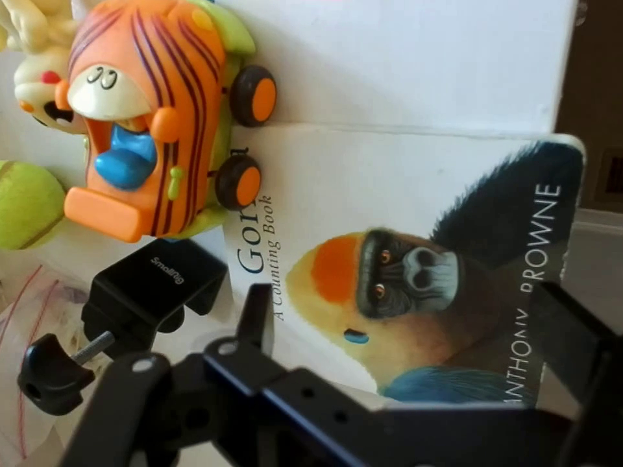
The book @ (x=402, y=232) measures 186 mm across.
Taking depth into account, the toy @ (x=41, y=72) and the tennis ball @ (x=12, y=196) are 105 mm apart.
